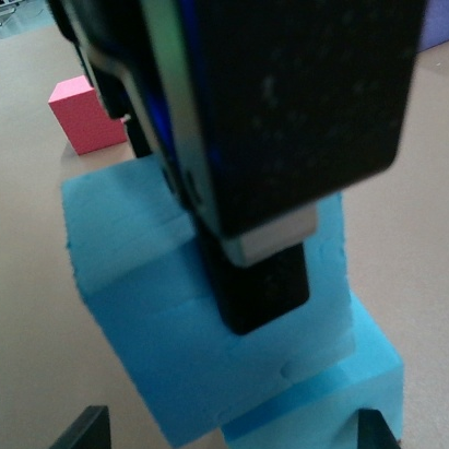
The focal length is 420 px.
Question: What's the planar correction from the current tool axis to the blue block located at column 199, row 374?
Answer: 0.7 centimetres to the left and 3.8 centimetres up

Question: distance camera the blue block located at column 199, row 374
Answer: approximately 10.7 centimetres

